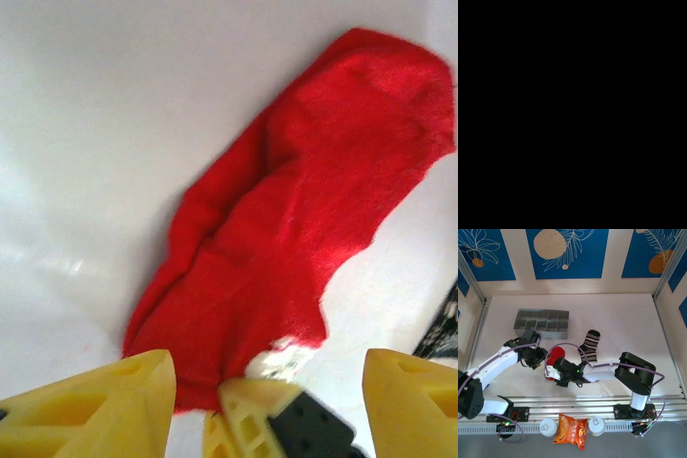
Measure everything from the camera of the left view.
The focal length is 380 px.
(1) With a tolerance of 2 inches, is the gripper pointed at the red sock at <309, 219>?
Solution: Yes
